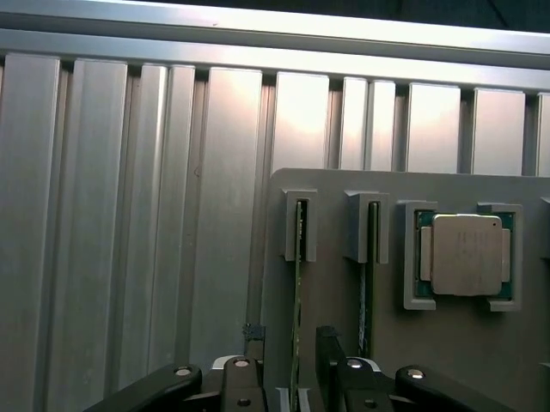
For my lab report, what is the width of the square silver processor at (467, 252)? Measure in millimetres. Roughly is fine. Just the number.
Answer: 38
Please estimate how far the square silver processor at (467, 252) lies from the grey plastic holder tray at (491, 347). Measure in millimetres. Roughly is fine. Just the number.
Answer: 62
